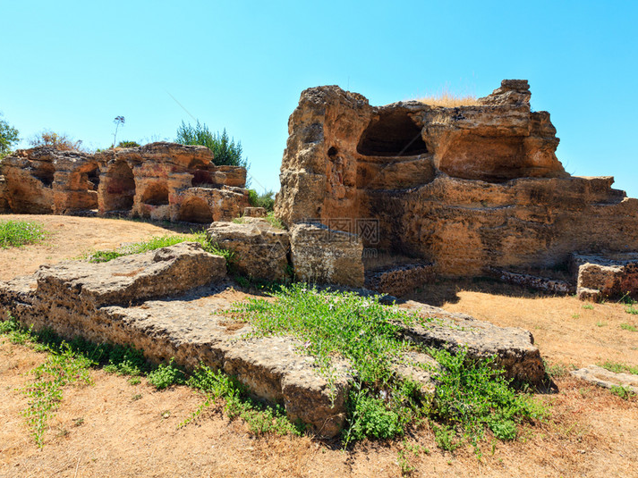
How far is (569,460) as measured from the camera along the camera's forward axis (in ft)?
9.15

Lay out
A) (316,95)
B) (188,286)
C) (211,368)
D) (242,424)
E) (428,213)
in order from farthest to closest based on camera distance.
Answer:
(428,213) → (316,95) → (188,286) → (211,368) → (242,424)

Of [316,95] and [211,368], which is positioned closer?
[211,368]

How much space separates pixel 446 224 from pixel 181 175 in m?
12.1

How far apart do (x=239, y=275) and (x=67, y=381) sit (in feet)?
10.3

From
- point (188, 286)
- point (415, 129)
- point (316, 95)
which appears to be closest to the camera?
point (188, 286)

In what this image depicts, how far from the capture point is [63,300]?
15.5 ft

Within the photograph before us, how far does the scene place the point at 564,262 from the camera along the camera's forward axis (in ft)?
32.8

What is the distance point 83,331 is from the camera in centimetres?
455

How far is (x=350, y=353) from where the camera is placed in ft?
11.6

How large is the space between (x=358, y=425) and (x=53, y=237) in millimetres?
11827

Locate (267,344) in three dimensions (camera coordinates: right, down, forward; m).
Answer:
(-0.59, 1.19, 3.60)

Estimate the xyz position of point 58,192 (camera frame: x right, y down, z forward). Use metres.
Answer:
(-13.28, -2.38, 16.08)

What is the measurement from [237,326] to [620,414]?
443cm

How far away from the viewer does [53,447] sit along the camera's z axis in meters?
2.74

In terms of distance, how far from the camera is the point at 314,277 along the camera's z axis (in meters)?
6.24

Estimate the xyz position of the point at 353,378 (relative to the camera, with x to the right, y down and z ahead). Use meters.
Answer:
(0.34, 1.39, 3.18)

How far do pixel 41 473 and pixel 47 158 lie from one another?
771 inches

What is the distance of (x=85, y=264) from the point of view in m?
5.53

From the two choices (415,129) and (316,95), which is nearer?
(316,95)

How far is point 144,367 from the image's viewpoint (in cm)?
391

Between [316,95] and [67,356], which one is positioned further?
[316,95]

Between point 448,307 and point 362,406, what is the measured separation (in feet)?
16.5
